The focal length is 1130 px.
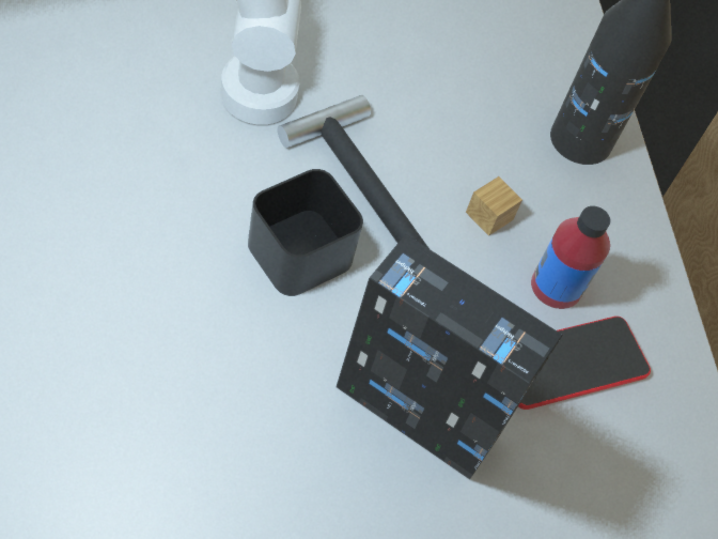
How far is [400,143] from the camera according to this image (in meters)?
1.321

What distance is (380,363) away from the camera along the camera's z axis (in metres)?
1.052

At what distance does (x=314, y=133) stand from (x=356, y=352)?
1.072ft

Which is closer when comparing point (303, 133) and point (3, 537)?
point (3, 537)

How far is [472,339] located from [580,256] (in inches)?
9.97

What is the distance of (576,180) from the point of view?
1331 mm

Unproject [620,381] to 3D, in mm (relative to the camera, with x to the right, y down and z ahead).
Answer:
(271, 116, 1185)

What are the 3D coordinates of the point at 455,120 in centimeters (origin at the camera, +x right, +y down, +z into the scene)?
(11.5, -17.8, 135.3)

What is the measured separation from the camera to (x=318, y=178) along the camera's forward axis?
119.7 centimetres

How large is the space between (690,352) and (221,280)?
507mm

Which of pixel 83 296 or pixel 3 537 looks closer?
pixel 3 537

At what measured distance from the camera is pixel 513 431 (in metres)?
1.144

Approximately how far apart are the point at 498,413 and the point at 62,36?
2.319ft

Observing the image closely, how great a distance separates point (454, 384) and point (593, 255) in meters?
0.243

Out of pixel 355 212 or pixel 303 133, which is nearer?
pixel 355 212

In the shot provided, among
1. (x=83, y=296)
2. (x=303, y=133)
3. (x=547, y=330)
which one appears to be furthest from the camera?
(x=303, y=133)

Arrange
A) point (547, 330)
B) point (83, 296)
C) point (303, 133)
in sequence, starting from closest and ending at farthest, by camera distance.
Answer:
point (547, 330)
point (83, 296)
point (303, 133)

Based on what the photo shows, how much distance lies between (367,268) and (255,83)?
0.247m

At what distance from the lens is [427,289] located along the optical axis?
966 mm

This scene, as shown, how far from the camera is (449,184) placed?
1.300m

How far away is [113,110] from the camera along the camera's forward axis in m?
1.284

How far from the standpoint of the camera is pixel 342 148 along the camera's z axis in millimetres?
1274

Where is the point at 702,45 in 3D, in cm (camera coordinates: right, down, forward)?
(76.0, -49.5, 253.5)
